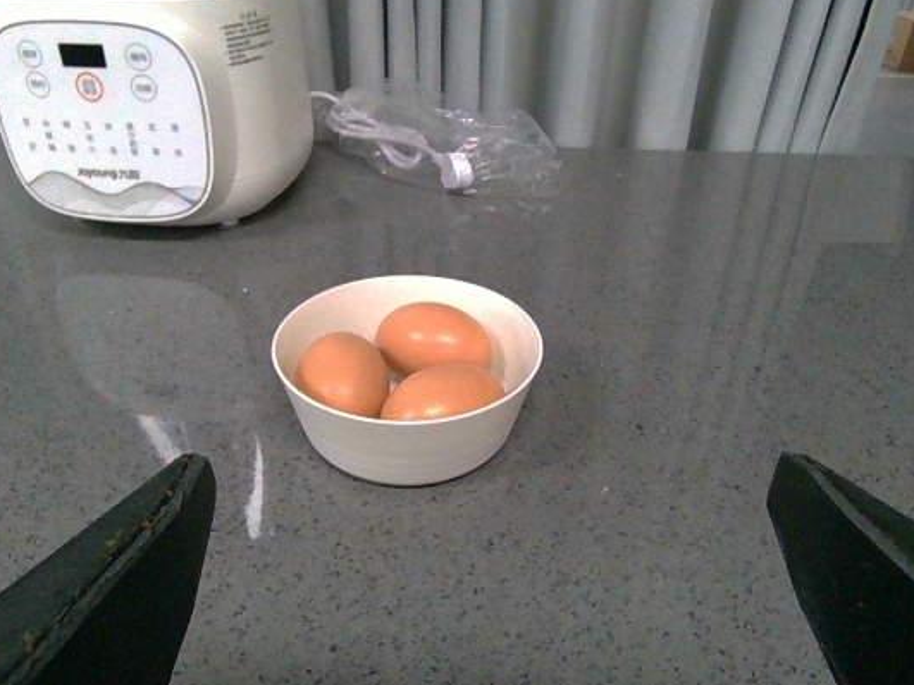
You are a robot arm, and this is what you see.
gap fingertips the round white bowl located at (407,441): 165 mm.
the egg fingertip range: 225 mm.
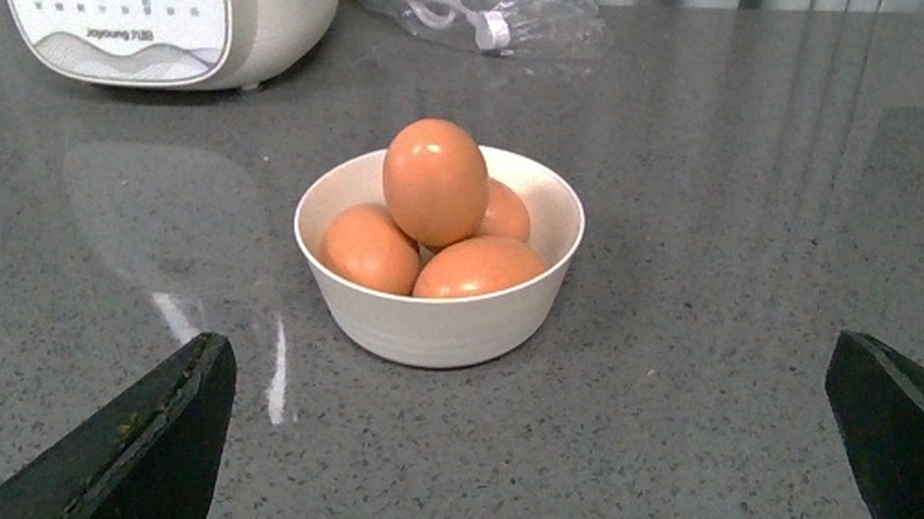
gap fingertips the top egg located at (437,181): 179 mm.
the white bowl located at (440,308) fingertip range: 160 mm.
